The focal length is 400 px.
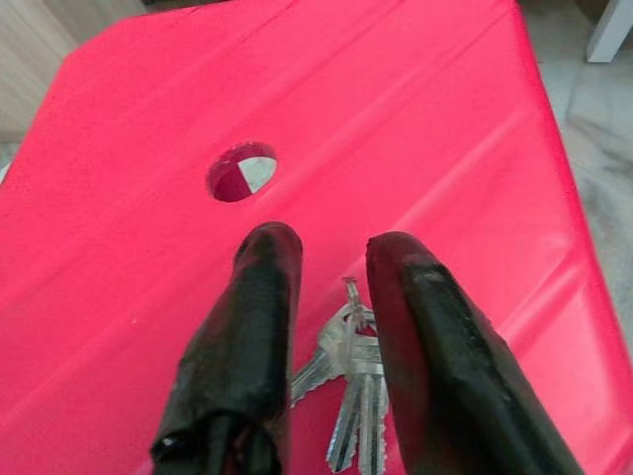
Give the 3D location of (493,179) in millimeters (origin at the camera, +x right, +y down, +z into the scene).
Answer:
(62, -18, 137)

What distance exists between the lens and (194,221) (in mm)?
155

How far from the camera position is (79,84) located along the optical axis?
8.96 inches

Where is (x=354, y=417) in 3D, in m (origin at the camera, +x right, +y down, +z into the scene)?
(0.010, 0.050, 0.105)

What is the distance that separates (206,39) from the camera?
21.9 centimetres

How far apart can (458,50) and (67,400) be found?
0.658 ft

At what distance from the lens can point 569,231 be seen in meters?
0.123

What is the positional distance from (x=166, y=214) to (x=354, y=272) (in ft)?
0.268

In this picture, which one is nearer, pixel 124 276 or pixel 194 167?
pixel 124 276

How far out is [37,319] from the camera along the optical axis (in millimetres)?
145

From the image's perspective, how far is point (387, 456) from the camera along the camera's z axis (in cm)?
10.0

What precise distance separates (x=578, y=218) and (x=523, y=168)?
0.024 meters

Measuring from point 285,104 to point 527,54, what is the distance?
105mm

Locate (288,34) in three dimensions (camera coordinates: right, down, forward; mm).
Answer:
(-14, -102, 203)

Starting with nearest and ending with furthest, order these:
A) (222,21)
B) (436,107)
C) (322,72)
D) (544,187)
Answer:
(544,187) < (436,107) < (322,72) < (222,21)

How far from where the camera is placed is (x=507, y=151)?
0.465 ft

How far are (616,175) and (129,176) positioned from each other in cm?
69.4

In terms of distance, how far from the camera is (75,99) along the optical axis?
22.1 centimetres

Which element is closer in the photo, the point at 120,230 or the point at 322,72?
the point at 120,230

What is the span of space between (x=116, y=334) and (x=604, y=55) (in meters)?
0.890

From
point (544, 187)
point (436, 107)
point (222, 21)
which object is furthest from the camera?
point (222, 21)

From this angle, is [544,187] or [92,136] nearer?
[544,187]

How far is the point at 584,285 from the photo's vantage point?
0.376 ft
